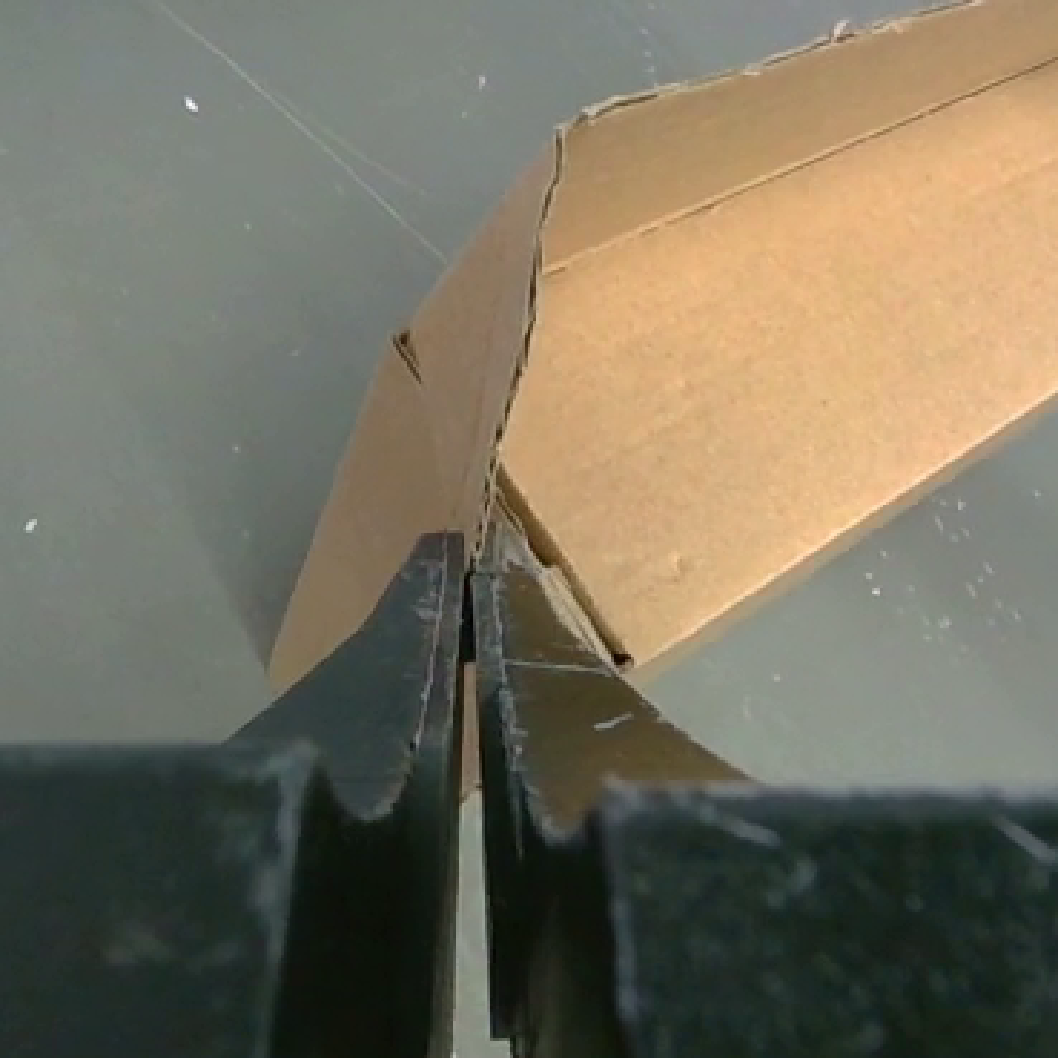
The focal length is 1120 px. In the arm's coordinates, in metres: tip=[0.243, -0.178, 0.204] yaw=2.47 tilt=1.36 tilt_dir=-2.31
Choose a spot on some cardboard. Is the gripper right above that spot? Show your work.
Cardboard: at (775, 291)
Spot straight below the gripper: (469, 559)
Offset right in the picture ~ 0.056 m
Offset up in the picture ~ 0.056 m
Picture right, in the arm's axes = (cos(yaw), sin(yaw)) = (cos(2.47), sin(2.47)) = (-0.783, 0.622)
Picture up, in the arm's axes = (-sin(yaw), cos(yaw)) = (-0.622, -0.783)
Move = offset right * picture right + offset up * picture up = 0.056 * (-0.783, 0.622) + 0.056 * (-0.622, -0.783) = (-0.079, -0.009) m
New position = tip + move = (0.243, -0.178) + (-0.079, -0.009) = (0.164, -0.187) m
Distance to move = sqrt((-0.079)**2 + (-0.009)**2) = 0.080 m
Lined up (within 0.02 m)? 0.080 >= 0.02, so no
